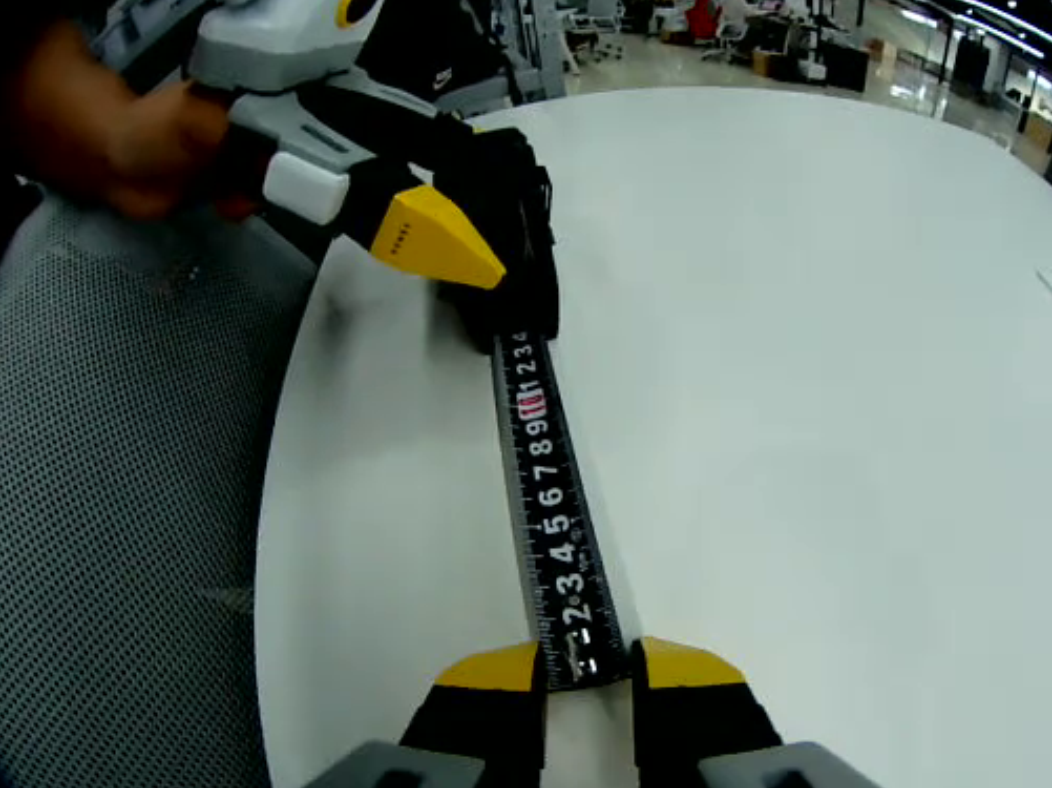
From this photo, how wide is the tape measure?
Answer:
1.0 inches
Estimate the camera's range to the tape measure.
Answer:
5.1 inches
